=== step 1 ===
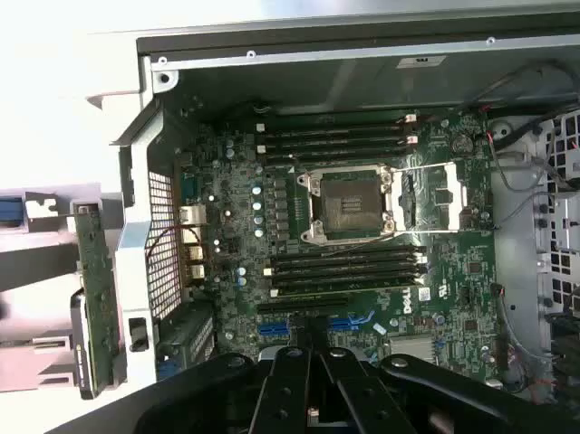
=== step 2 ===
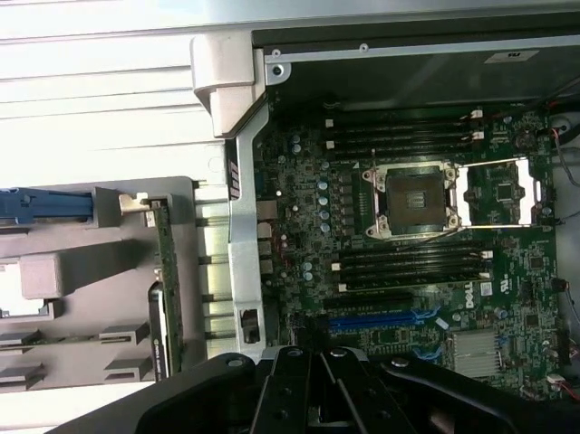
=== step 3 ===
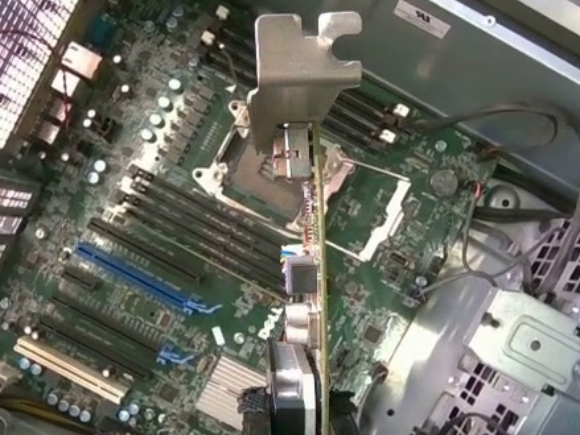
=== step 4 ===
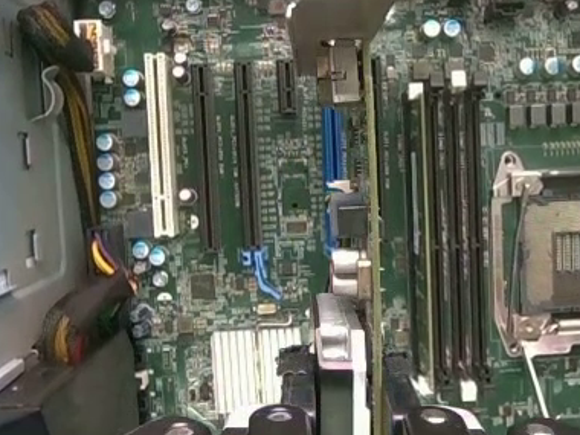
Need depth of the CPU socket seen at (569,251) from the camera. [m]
~0.295 meters
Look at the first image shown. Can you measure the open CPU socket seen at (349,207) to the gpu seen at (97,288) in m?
~0.241 meters
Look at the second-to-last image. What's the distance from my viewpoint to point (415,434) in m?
~0.335 meters
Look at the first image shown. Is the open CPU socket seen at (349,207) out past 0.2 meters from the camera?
Yes
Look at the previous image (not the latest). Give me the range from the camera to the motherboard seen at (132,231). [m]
~0.375 meters
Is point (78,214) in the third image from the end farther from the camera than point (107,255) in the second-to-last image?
No
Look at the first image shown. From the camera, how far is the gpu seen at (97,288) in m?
~0.307 meters
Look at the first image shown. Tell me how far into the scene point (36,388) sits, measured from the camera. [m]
~0.367 meters
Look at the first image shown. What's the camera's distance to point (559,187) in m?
~0.343 meters
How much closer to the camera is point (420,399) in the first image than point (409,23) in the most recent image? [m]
0.190 meters
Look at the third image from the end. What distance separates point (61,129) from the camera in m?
~0.366 meters
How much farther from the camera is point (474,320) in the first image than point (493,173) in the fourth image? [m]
0.066 meters
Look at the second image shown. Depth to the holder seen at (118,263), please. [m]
~0.326 meters
